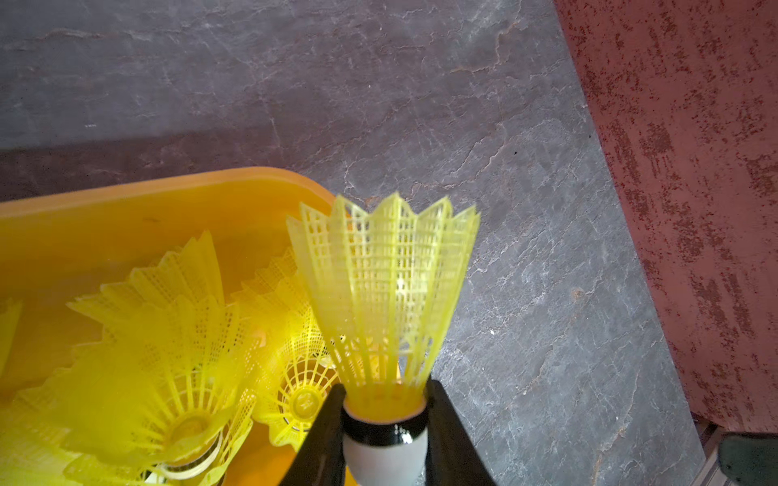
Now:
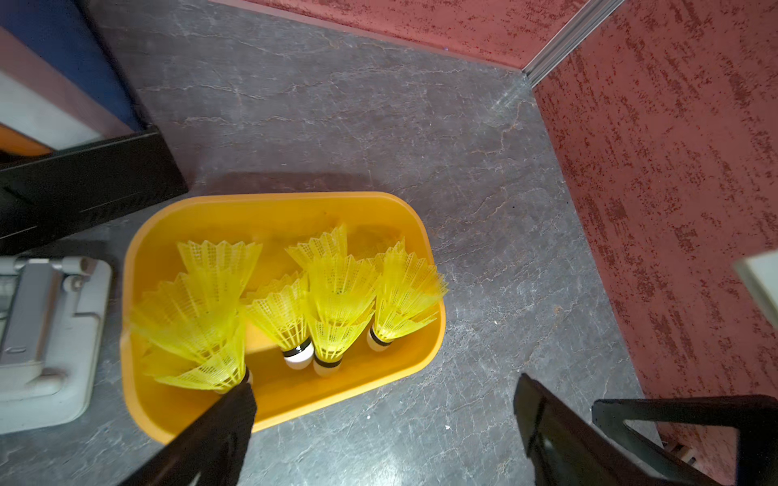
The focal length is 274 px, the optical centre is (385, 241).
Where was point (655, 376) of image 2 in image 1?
[690, 350]
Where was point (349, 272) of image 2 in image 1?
[192, 347]
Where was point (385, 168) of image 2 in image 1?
[303, 112]
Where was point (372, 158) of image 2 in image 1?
[277, 97]
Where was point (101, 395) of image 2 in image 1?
out of view
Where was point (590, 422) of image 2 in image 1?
[615, 436]
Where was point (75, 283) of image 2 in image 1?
out of view
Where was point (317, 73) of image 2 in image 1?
out of view
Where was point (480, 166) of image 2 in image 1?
[465, 94]
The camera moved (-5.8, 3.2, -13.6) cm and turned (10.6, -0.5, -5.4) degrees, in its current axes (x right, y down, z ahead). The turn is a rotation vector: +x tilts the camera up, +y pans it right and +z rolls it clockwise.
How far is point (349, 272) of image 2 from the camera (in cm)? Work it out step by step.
Same point in image 1: (192, 347)
Lens distortion: small
Without the rotation = (192, 347) rotated by (-10.6, 0.5, 5.4) degrees = (166, 388)
Shift in x = 166 - 349 = -183 px
Pixels from centre = 166 - 385 = -219 px
Depth = (focal length × move right - pixels from centre × move ahead) / shift = (274 × (-5.8) - (-219) × (-13.6)) / (-183) = (-1589.2 - 2978.4) / (-183) = -4567.6 / (-183) = 25.0 cm
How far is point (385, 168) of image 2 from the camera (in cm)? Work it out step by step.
Same point in image 1: (303, 112)
Lens distortion: small, but non-square pixels can throw off triangulation
Estimated depth ≈ 37.4 cm
